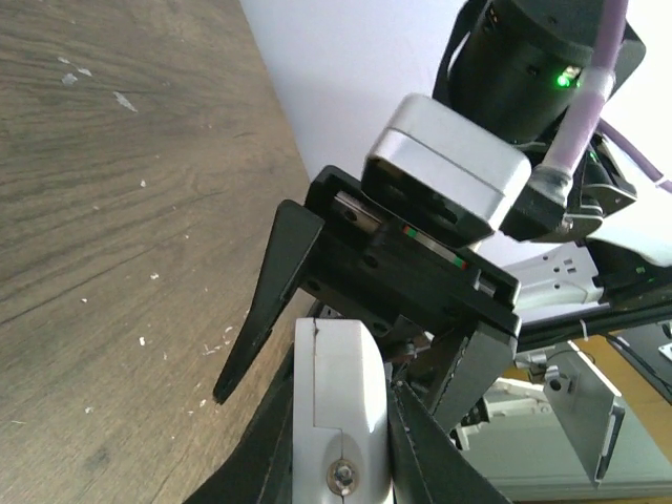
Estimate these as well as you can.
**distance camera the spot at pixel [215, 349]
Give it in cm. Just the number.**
35.5

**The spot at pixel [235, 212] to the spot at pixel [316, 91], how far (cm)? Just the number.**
37.4

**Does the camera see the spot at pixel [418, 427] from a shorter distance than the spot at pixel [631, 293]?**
Yes.

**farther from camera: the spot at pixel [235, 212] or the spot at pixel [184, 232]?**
spot at pixel [235, 212]

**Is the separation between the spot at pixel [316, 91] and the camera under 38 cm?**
No.

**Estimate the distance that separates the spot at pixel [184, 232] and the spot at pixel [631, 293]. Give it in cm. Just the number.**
44.3

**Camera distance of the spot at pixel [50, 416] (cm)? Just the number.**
21.0

